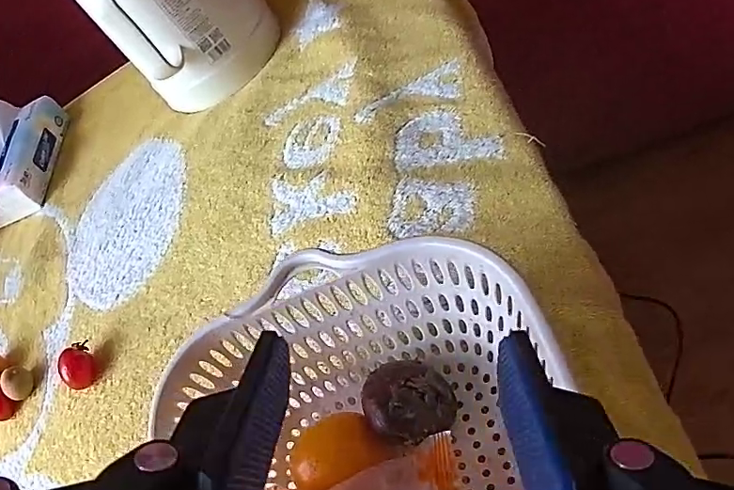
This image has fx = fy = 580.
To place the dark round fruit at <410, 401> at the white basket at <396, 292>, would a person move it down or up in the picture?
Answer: up
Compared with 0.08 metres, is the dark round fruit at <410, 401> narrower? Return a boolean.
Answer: true
